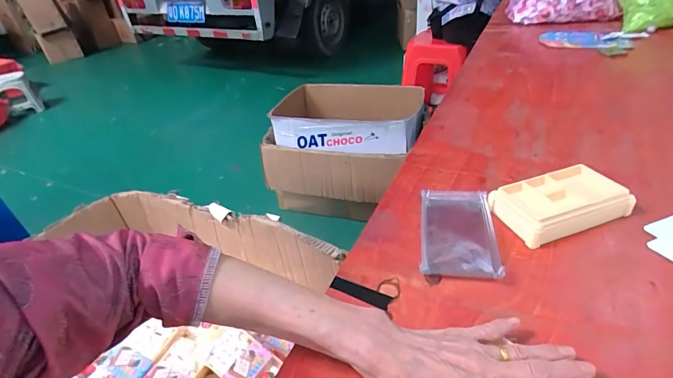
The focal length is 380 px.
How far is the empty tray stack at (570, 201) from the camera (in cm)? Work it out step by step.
Opposite edges: (503, 223), (617, 183)
Real size ≈ 14.4 cm
Apparent size = √((617 − 503)² + (223 − 183)²) = 121 px
Depth = focal length × real size / apparent size = 380 × 14.4 / 121 = 45.2 cm
